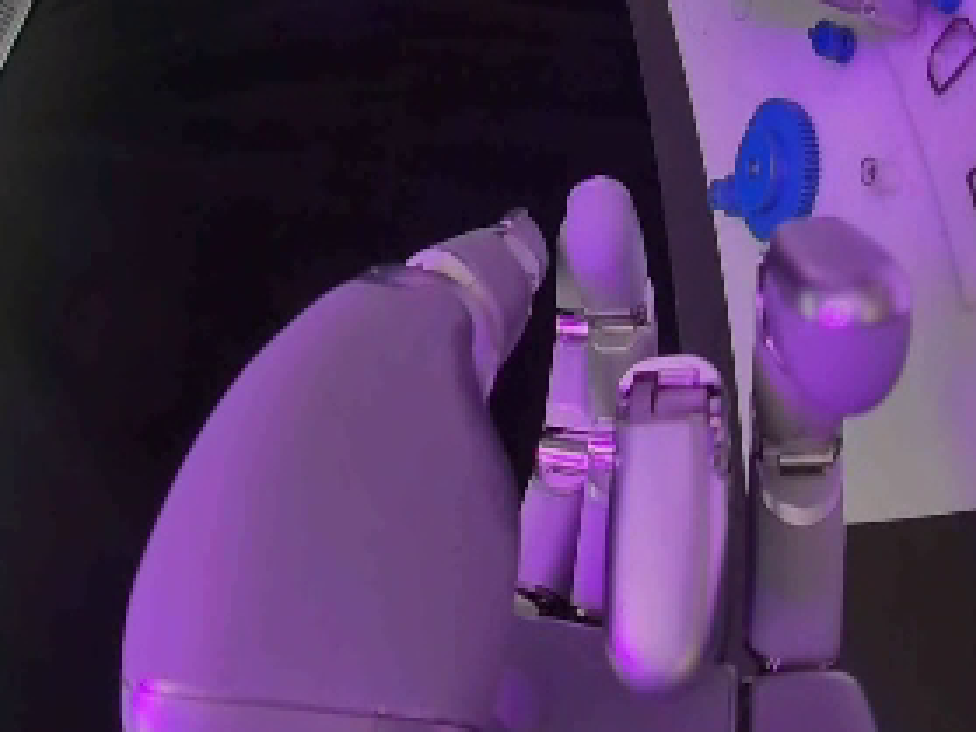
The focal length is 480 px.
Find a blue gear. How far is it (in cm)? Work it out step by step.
Position in the image: (774, 176)
Endpoints: (746, 223), (807, 120)
Size in the image = sqrt((807 - 746)**2 + (223 - 120)**2) = 120 px
True size ~ 5.4 cm
Distance = focal length * true size / size in the image = 480 * 5.4 / 120 = 21.6 cm
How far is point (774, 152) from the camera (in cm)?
20.0
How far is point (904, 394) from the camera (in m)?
0.134
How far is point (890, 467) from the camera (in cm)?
13.9
